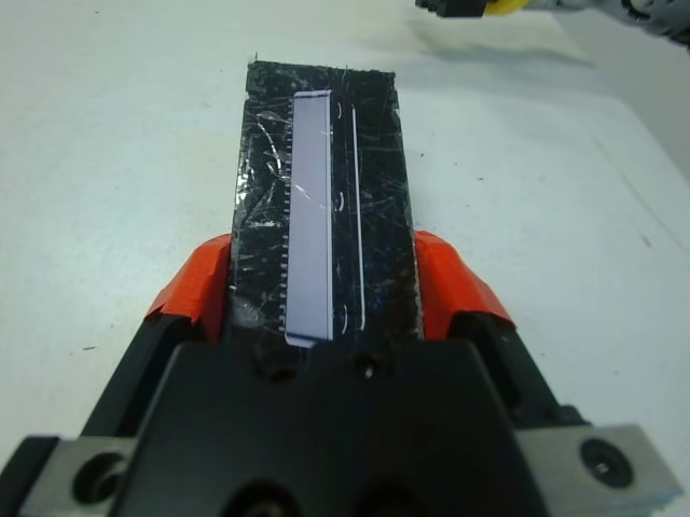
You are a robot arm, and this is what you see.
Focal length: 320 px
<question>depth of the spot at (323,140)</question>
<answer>I'd say 12.6 cm.</answer>
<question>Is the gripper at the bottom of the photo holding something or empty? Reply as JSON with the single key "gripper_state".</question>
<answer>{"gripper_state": "holding something"}</answer>
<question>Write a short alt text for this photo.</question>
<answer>Red-tipped gripper holding a black rectangular object over a white surface</answer>
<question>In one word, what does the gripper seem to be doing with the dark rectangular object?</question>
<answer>Grasping</answer>
